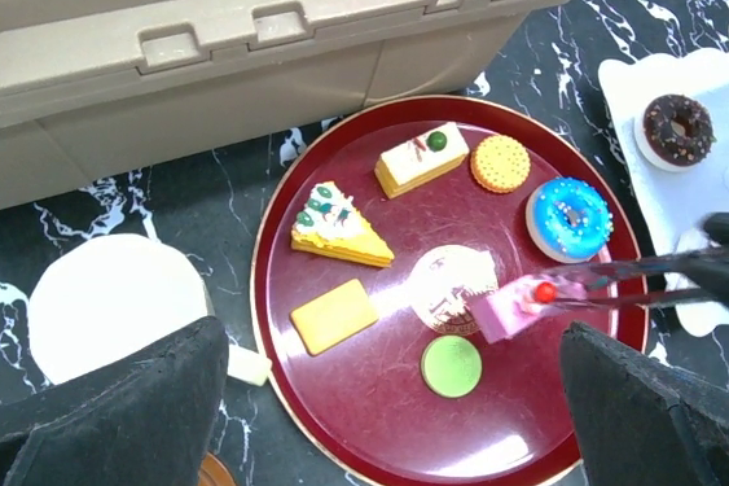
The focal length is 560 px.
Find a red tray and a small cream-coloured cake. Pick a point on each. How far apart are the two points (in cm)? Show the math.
Red tray: pixel (477, 449), depth ≈ 40.6 cm
Small cream-coloured cake: pixel (431, 154), depth ≈ 41.1 cm
Gap across the image ≈ 21.7 cm
Depth gap = 41.1 − 40.6 = 0.5 cm
Straight-line distance = √(gap across the image² + depth gap²) = √(21.7² + 0.5²) = 21.7 cm
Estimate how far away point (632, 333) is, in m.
0.439
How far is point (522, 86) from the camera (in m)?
0.488
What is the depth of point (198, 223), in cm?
40.3
